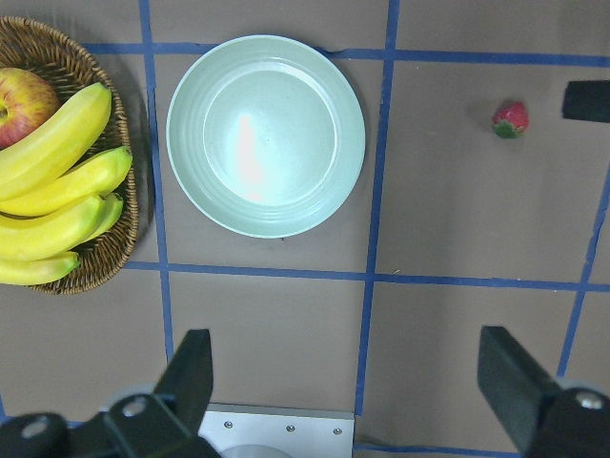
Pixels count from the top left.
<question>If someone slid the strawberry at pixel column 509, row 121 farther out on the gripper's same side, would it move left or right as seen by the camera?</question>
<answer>right</answer>
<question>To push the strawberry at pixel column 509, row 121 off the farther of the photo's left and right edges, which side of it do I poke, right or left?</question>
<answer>right</answer>
